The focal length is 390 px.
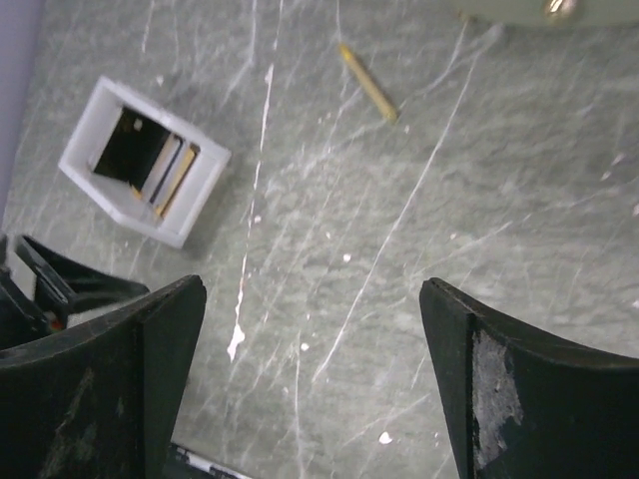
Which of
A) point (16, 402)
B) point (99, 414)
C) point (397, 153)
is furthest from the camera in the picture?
point (397, 153)

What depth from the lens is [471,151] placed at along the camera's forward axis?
0.333 m

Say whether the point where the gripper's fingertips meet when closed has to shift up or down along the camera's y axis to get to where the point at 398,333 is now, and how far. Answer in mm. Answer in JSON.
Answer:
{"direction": "down", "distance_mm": 67}

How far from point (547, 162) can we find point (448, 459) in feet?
0.813

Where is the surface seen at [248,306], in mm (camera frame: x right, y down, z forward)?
(-82, 73, 410)

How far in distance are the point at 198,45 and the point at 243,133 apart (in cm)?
15.4

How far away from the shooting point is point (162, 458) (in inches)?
4.42

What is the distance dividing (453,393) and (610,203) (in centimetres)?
25.5

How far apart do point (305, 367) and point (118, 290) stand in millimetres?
194

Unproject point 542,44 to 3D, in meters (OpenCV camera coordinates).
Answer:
(0.178, -0.159, 0.321)

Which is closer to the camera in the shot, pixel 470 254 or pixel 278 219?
pixel 470 254

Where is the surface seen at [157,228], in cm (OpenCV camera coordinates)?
(-18.0, -0.9, 41.5)

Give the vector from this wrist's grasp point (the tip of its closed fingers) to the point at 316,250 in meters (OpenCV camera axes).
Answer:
(-0.008, -0.003, 0.235)

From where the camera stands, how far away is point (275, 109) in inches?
16.93

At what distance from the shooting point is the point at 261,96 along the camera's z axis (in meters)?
0.440

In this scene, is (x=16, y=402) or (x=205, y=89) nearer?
(x=16, y=402)

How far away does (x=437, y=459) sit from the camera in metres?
0.312

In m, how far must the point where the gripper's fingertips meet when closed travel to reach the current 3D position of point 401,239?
0.212

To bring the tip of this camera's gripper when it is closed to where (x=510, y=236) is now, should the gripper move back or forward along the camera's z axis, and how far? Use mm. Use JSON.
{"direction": "forward", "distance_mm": 162}

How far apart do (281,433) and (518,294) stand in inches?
9.89

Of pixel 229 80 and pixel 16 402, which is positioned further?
pixel 229 80

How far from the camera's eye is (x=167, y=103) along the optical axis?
50.7cm

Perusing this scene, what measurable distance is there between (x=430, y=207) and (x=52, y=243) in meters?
0.550

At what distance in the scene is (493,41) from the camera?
0.338m

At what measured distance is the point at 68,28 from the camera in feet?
2.082

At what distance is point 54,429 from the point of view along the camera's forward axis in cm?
6.8

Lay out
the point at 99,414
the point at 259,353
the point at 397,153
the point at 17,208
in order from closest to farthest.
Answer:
the point at 99,414 < the point at 397,153 < the point at 259,353 < the point at 17,208
